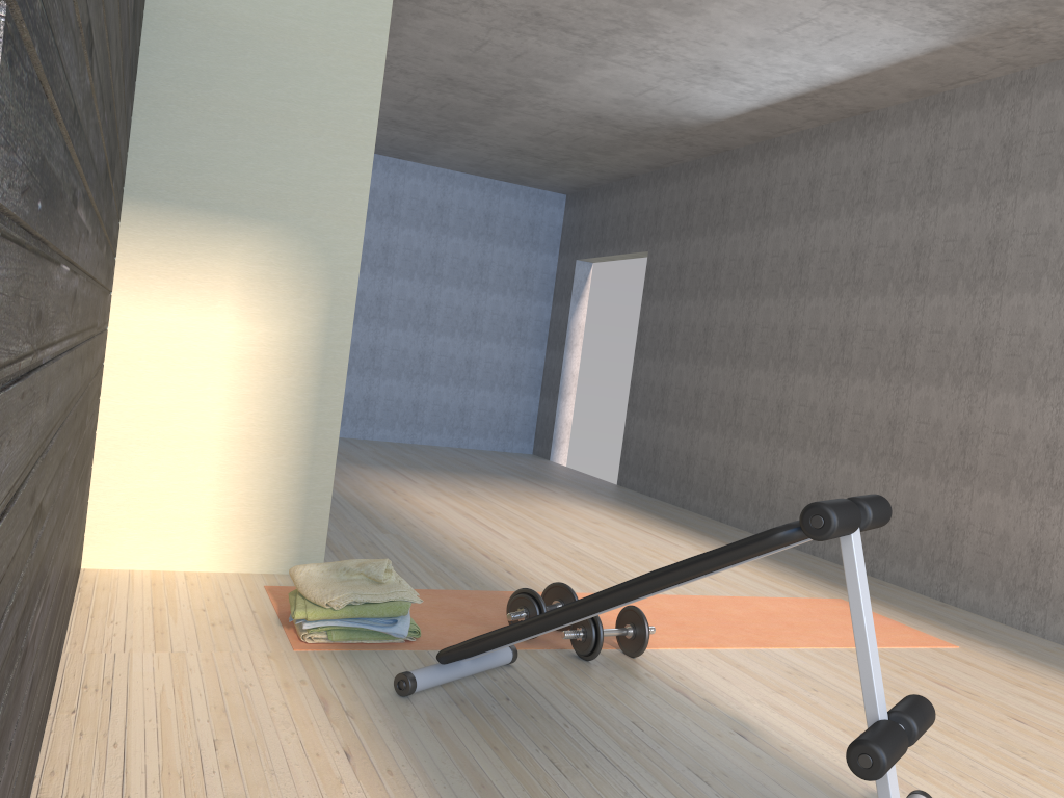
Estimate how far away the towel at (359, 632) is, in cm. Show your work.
Endpoints: (300, 637), (420, 630)
Actual size ≈ 40.4 cm
Size in pixels = √((420 − 300)² + (637 − 630)²) = 120 px
Focal length ≈ 920 px
Distance = focal length × actual size / size in pixels = 920 × 40.4 / 120 = 309.7 cm
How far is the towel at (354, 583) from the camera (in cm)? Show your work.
Endpoints: (290, 570), (420, 601)
Actual size ≈ 44.8 cm
Size in pixels = √((420 − 290)² + (601 − 570)²) = 134 px
Distance = focal length × actual size / size in pixels = 920 × 44.8 / 134 = 307.6 cm
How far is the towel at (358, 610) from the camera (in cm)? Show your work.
Endpoints: (289, 602), (408, 613)
Actual size ≈ 39.4 cm
Size in pixels = √((408 − 289)² + (613 − 602)²) = 120 px
Distance = focal length × actual size / size in pixels = 920 × 39.4 / 120 = 302.1 cm
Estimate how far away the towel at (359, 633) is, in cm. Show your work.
Endpoints: (299, 638), (421, 631)
Actual size ≈ 41.0 cm
Size in pixels = √((421 − 299)² + (638 − 631)²) = 122 px
Distance = focal length × actual size / size in pixels = 920 × 41.0 / 122 = 309.2 cm
